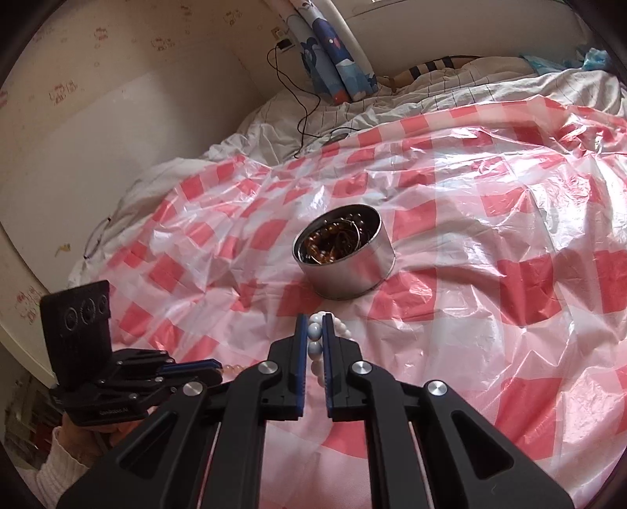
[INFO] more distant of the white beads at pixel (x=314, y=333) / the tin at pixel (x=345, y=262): tin
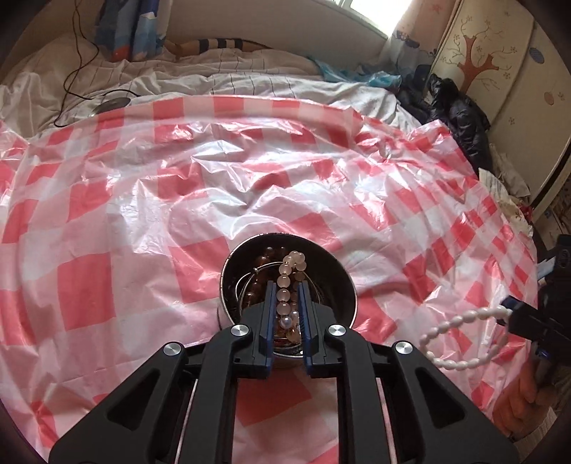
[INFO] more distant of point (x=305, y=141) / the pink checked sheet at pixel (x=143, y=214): point (x=305, y=141)
